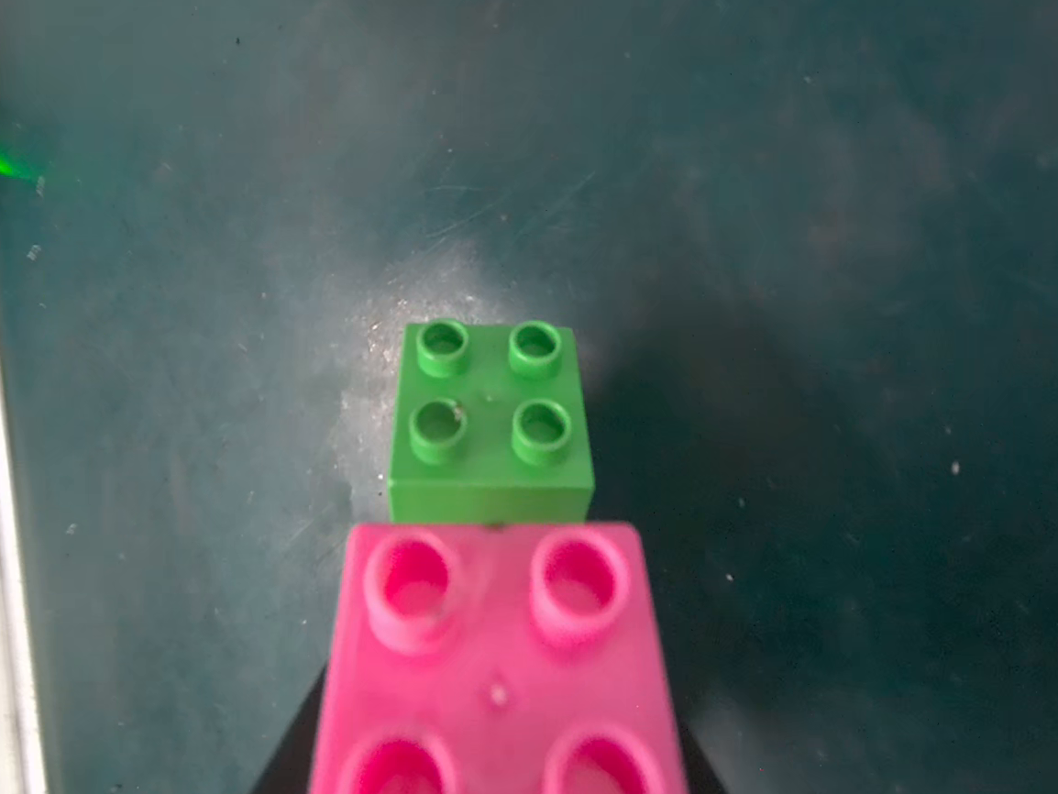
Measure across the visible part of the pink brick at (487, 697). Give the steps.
Actual size: about 3.6 cm
Edge pixels: (325, 697), (668, 697)
Apparent size = 668 - 325 = 343 px
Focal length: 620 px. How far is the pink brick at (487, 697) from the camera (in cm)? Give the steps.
Distance = focal length * actual size / apparent size = 620 * 3.6 / 343 = 6.5 cm
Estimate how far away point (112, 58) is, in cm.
26.5
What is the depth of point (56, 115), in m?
0.28
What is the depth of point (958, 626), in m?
0.12
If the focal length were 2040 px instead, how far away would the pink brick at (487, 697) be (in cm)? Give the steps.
Distance = focal length * actual size / apparent size = 2040 * 3.6 / 343 = 21.4 cm
